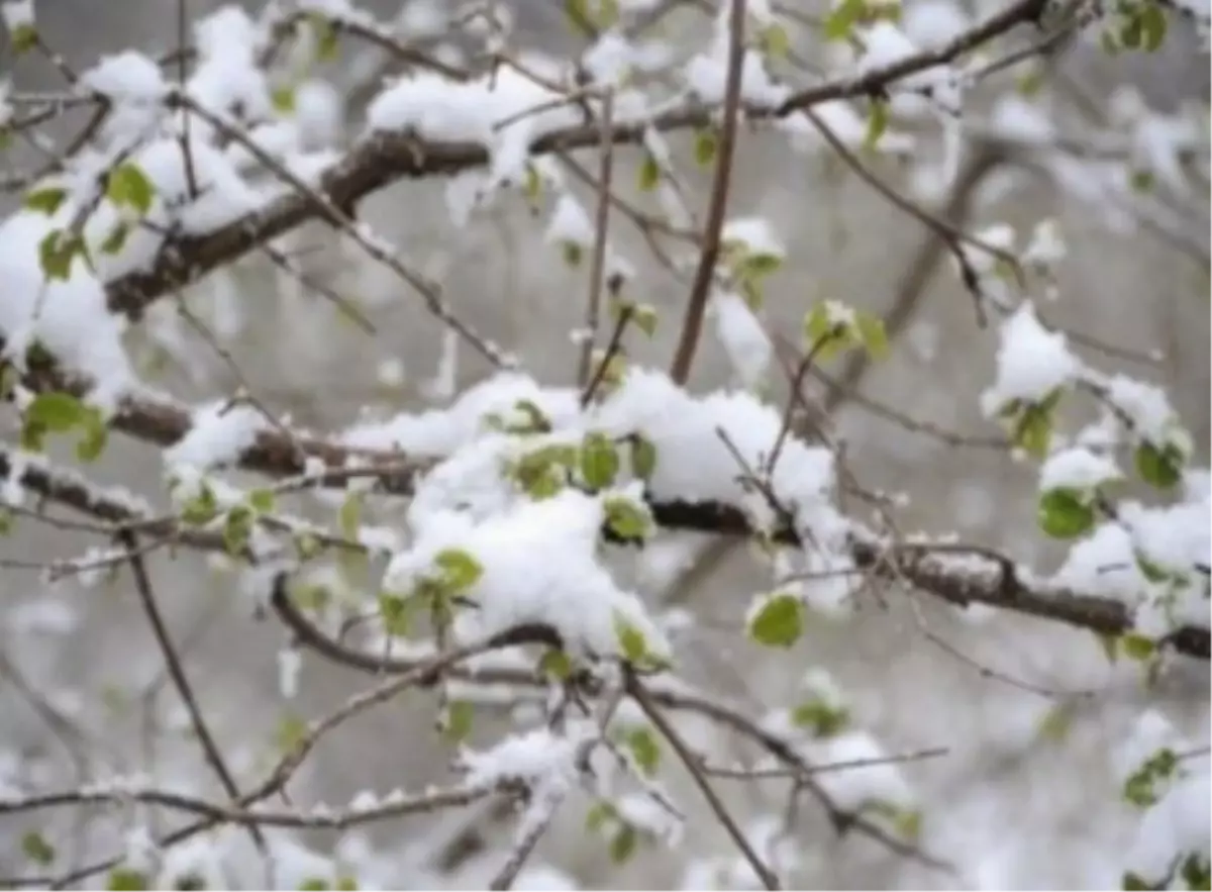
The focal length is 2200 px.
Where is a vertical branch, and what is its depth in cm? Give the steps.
Location: (180, 675)
Edges: (121, 532), (262, 850)
Apparent span = √((262 − 121)² + (850 − 532)²) = 348 px
Physical span ≈ 13.0 cm
Distance from the camera = focal length × physical span / apparent span = 2200 × 13.0 / 348 = 82.2 cm
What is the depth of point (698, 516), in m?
0.69
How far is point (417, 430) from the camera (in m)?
0.74
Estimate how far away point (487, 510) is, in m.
0.62
